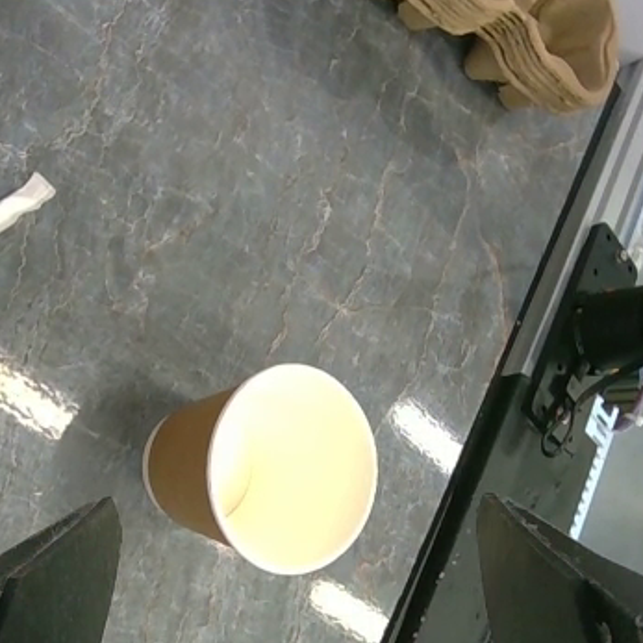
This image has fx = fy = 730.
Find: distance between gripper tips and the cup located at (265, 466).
Approx. 237 mm.

